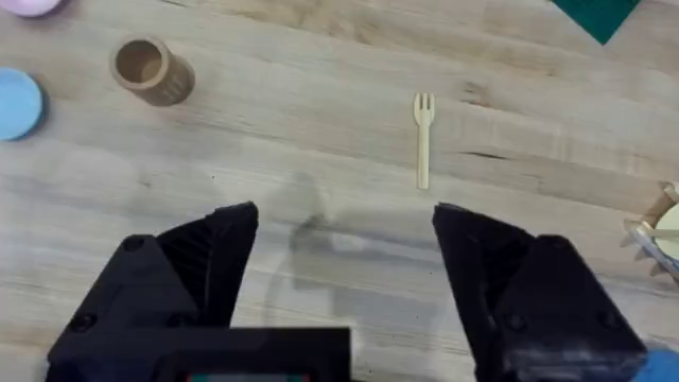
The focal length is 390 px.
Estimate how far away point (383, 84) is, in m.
0.455
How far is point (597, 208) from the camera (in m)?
0.462
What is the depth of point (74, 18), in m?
0.435
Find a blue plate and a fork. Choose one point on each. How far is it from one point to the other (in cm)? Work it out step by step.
Blue plate: at (22, 105), depth ≈ 41.7 cm
Fork: at (425, 101), depth ≈ 45.6 cm
Offset in the image plane ≈ 44.2 cm
Depth offset = 45.6 - 41.7 = 3.9 cm
Distance = sqrt(offset in the image plane^2 + depth offset^2) = sqrt(44.2^2 + 3.9^2) = 44.4 cm
